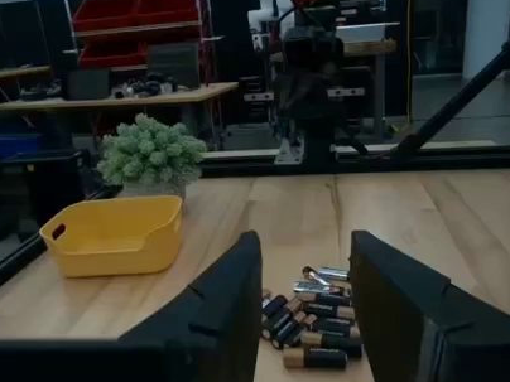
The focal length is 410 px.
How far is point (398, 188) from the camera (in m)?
0.652
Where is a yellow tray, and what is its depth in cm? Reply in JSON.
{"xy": [114, 236], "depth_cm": 54.7}
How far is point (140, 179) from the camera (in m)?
0.569
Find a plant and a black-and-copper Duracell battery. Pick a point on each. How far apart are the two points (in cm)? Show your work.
Plant: pixel (150, 154), depth ≈ 56.6 cm
Black-and-copper Duracell battery: pixel (302, 358), depth ≈ 31.4 cm
Gap across the image ≈ 25.3 cm
Depth gap = 56.6 - 31.4 = 25.2 cm
Distance = √(gap across the image² + depth gap²) = √(25.3² + 25.2²) = 35.7 cm
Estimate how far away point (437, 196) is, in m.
0.606
